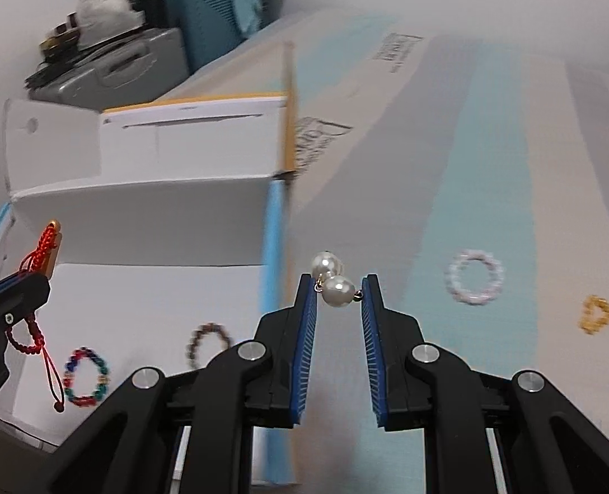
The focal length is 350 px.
Seen from the camera, point x=437, y=262 lies at a depth of 35.8 cm.
In camera coordinates, point x=553, y=212 has a depth of 39.7 cm.
Taking depth into account, point x=88, y=188 and point x=384, y=169 are 38.9 cm apart.
Comparing point x=356, y=474 and point x=88, y=188, the more distant object is point x=88, y=188.
